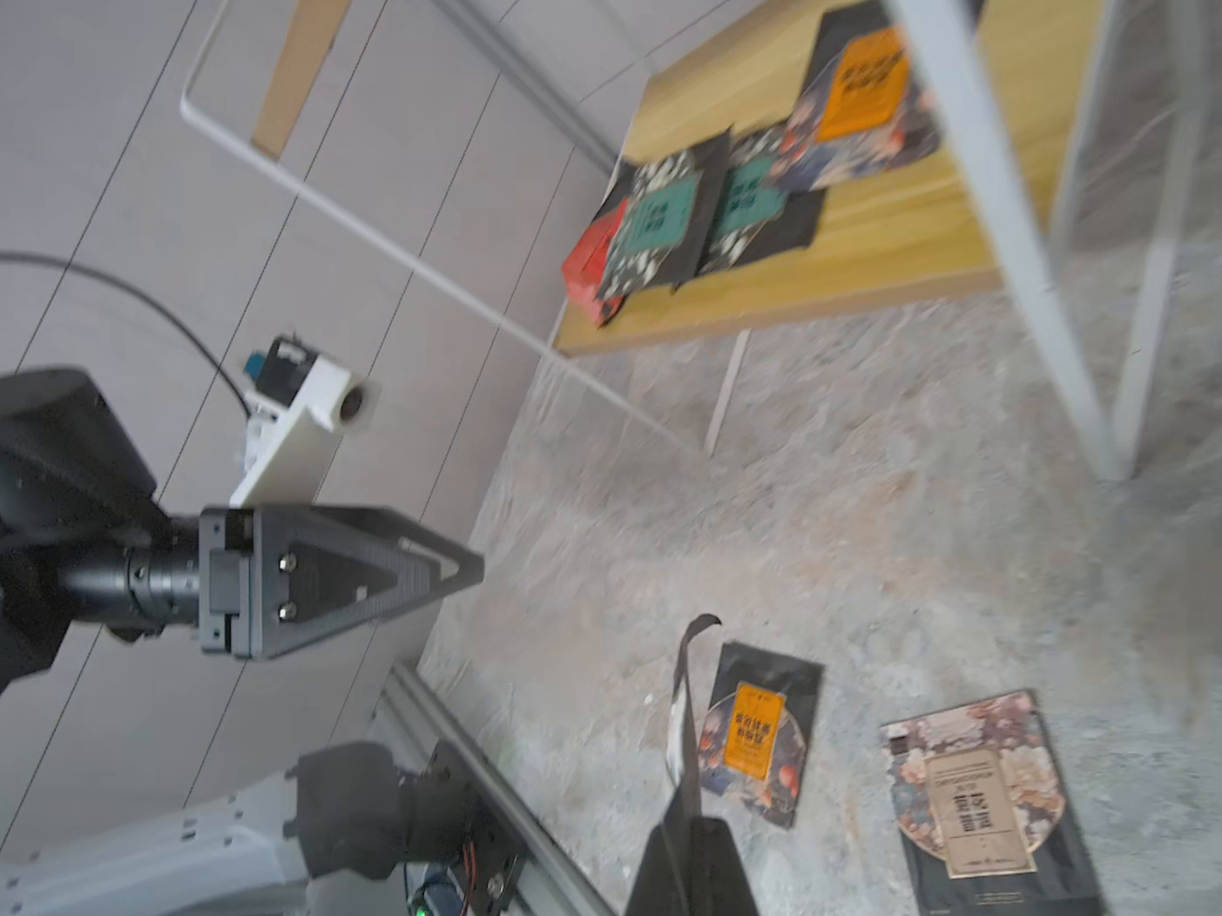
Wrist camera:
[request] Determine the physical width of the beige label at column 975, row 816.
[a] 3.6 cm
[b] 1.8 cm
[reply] [a] 3.6 cm
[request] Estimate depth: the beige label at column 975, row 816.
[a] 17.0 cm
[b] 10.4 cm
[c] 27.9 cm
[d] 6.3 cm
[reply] [c] 27.9 cm
